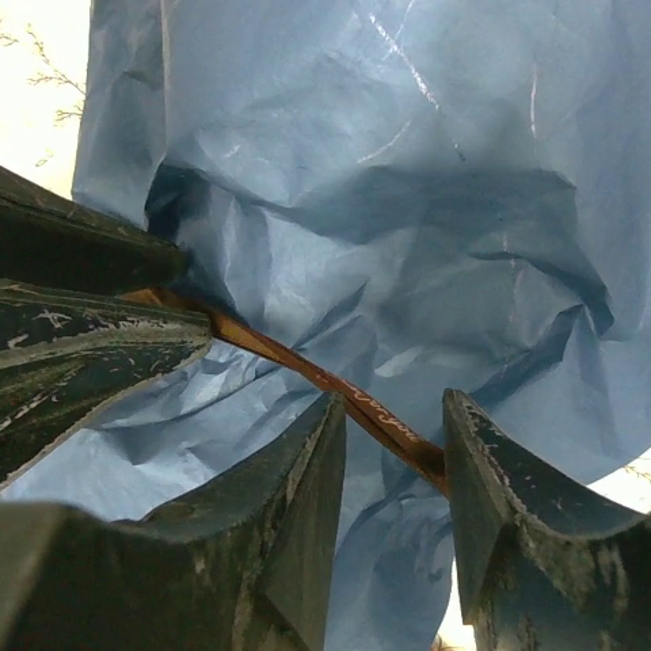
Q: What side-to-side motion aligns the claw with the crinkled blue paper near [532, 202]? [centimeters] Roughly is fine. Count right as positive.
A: +3
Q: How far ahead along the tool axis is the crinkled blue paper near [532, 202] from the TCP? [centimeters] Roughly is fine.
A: 3
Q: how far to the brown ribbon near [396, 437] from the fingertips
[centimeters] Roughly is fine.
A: 1
